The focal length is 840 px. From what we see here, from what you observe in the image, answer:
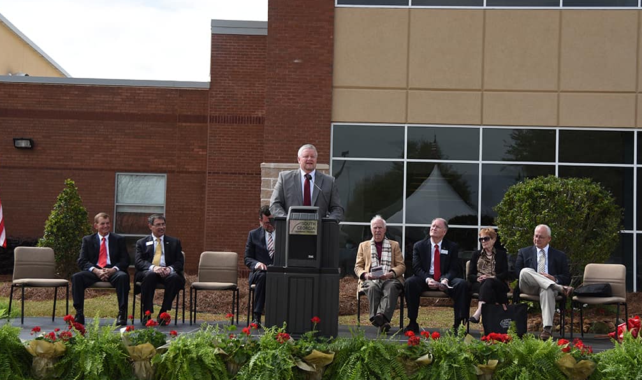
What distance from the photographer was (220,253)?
37.4ft

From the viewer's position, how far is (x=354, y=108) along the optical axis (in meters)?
15.7

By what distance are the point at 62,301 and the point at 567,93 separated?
31.4 feet

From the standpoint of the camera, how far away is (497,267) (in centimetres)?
1018

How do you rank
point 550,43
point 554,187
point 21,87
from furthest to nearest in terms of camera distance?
point 21,87, point 550,43, point 554,187

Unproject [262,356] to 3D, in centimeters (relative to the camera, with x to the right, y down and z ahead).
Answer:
(-47, 136, 687)

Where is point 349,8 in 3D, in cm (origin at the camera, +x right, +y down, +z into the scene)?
(52, -339, 1573)

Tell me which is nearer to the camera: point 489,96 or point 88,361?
point 88,361

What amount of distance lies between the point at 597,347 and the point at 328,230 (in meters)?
3.58

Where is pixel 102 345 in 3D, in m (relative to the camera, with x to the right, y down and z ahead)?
(-1.81, 1.29, 7.03)

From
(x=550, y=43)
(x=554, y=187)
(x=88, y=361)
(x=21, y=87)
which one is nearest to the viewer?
(x=88, y=361)

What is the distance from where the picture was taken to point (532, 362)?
22.1 ft

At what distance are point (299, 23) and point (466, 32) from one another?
10.2ft

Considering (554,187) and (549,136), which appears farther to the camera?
(549,136)

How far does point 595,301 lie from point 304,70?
25.0ft

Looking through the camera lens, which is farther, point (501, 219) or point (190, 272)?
point (190, 272)

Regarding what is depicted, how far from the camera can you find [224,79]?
17679 millimetres

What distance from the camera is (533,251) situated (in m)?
10.2

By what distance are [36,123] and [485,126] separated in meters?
9.73

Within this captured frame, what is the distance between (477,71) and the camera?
15464mm

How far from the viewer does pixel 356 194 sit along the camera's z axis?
15831 mm

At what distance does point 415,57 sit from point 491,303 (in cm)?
691

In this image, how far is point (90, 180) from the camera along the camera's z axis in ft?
60.9
